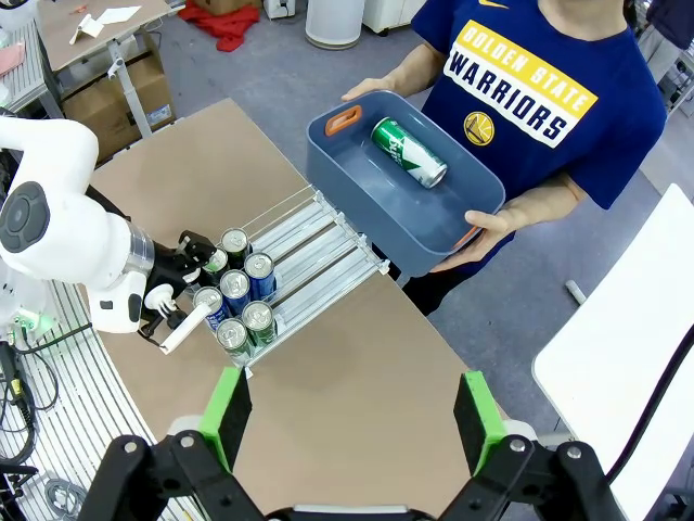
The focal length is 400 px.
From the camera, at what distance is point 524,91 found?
0.57 metres

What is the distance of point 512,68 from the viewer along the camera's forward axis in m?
0.57

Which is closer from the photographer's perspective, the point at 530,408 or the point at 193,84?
the point at 530,408

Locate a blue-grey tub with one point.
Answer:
(337,179)

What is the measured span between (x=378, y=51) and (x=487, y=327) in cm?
202.4

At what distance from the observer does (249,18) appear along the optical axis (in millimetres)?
2600

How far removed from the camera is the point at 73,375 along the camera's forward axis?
79.0cm

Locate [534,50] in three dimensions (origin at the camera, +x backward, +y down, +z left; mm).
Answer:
(-523, -364, -327)

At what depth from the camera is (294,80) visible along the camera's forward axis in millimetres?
2387

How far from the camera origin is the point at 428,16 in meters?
0.67

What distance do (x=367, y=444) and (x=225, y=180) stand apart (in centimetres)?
69.9

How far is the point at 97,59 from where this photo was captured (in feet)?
7.07

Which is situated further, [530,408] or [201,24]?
[201,24]

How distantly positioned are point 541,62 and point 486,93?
0.427 feet

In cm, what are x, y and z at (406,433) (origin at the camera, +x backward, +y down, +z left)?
(-69.5, 30.5, -13.2)

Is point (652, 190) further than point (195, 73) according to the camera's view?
No

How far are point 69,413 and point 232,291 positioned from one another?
54.1 centimetres

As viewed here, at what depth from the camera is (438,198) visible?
708mm
